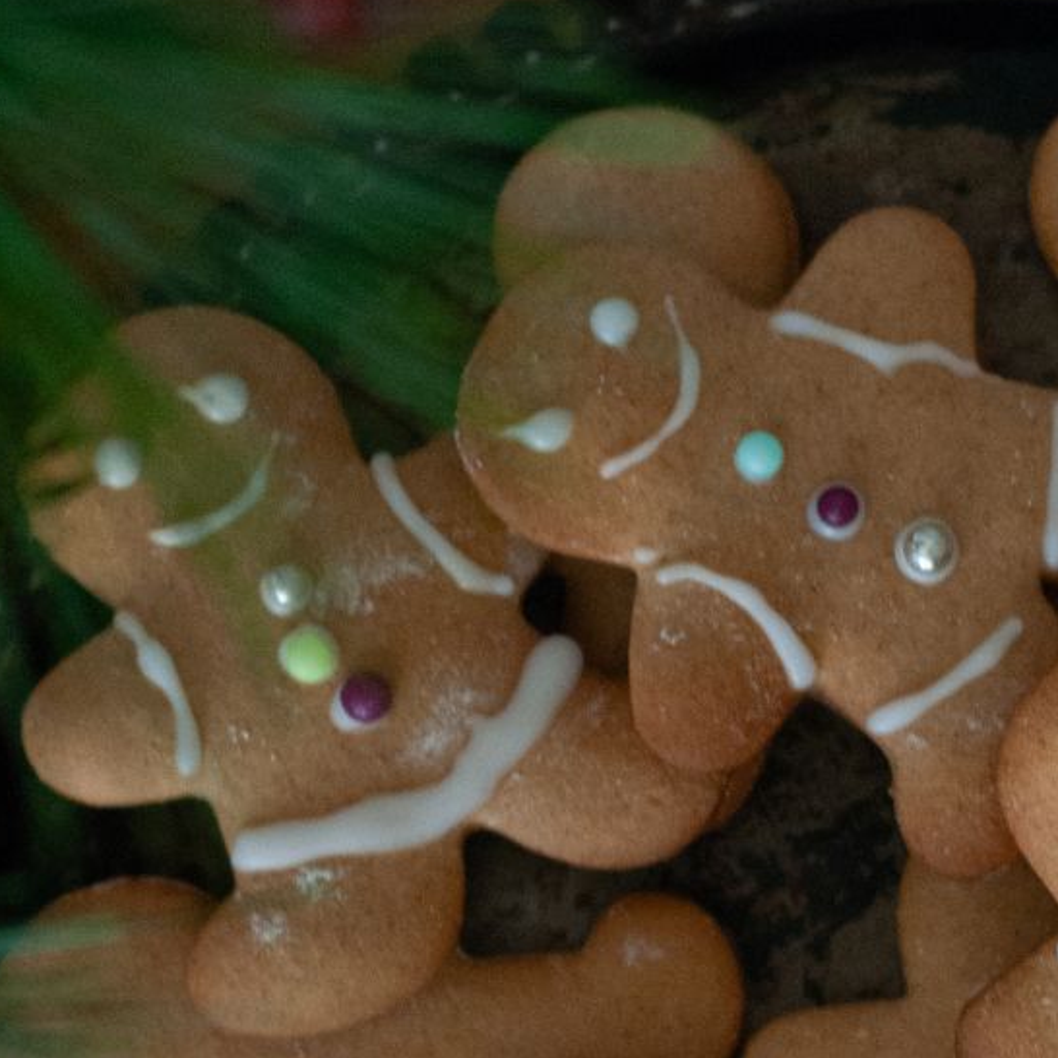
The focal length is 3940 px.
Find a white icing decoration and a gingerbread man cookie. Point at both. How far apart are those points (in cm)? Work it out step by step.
White icing decoration: at (438, 795), depth ~ 40.7 cm
Gingerbread man cookie: at (836, 498), depth ~ 40.0 cm
Difference across the image ~ 5.1 cm
Depth difference = 40.7 - 40.0 = 0.7 cm
Total distance = sqrt(difference across the image**2 + depth difference**2) = sqrt(5.1**2 + 0.7**2) = 5.1 cm
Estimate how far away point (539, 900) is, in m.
0.424
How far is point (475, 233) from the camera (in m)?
0.411
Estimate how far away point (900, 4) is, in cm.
42.0
